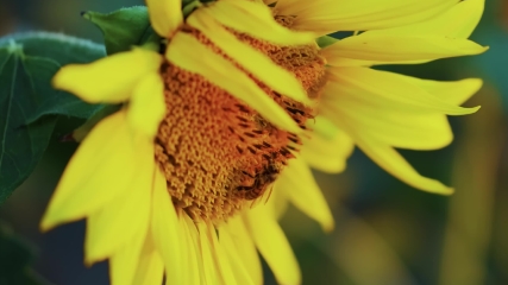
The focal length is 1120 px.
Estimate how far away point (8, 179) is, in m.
0.47
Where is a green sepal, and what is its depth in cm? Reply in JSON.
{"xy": [121, 27], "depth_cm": 45.3}
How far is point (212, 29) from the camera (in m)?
0.45
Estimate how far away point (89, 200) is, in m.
0.41
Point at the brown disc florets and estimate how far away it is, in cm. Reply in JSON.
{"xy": [229, 133], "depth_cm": 48.5}
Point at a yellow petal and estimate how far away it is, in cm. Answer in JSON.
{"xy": [377, 10], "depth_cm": 47.7}
